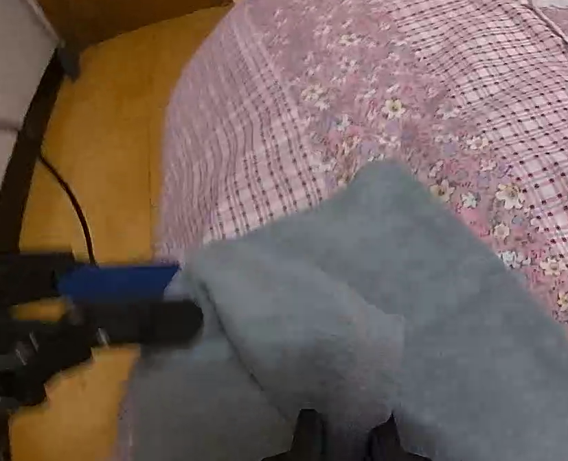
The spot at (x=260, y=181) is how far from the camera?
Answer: 19.6 cm.
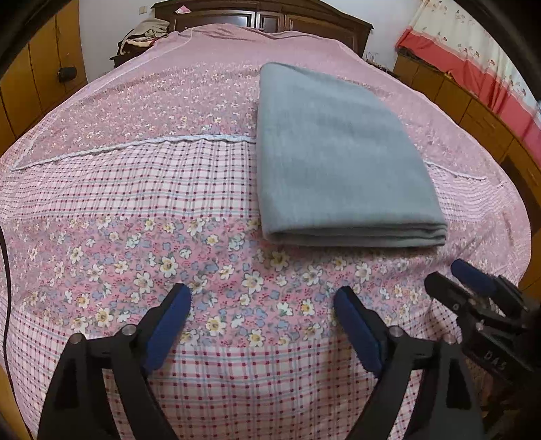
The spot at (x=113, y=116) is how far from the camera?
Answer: 20.4 cm.
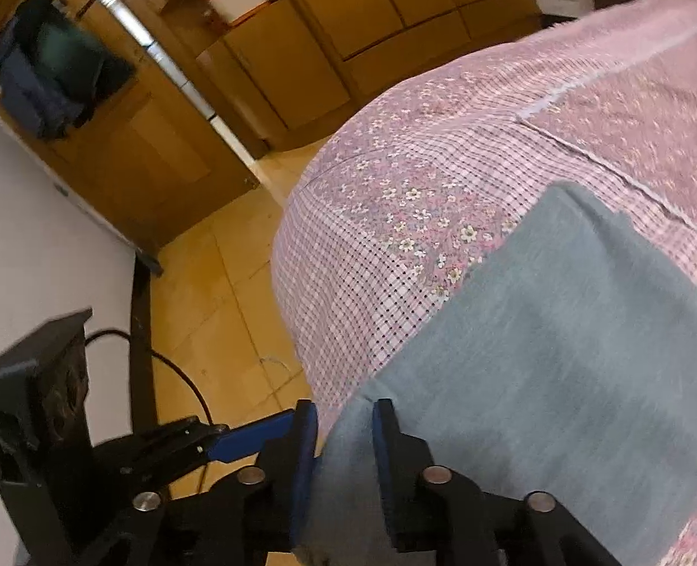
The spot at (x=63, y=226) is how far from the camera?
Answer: 122.3 cm.
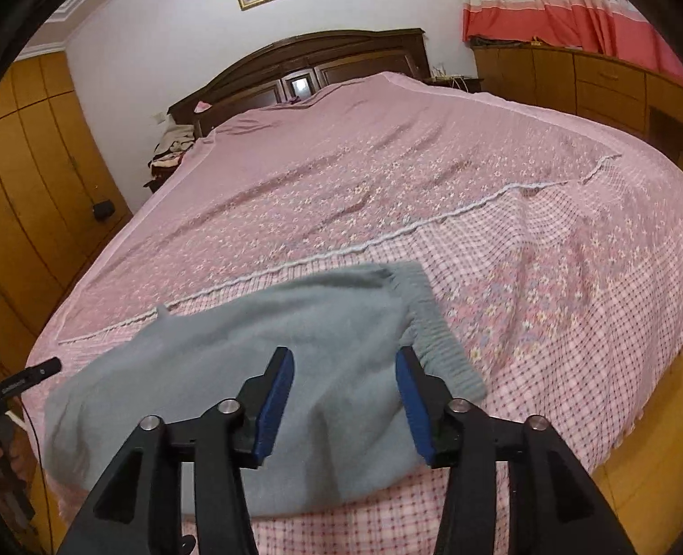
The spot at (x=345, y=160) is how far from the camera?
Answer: 42.3 cm.
